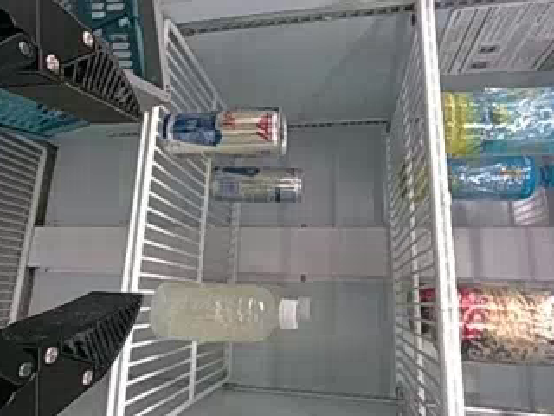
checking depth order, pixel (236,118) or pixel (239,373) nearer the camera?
pixel (236,118)
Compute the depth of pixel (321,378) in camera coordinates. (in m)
0.637
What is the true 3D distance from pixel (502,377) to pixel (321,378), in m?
0.285
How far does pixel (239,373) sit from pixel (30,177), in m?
0.595
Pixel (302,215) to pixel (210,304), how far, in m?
0.348
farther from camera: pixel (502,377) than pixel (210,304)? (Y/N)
Y
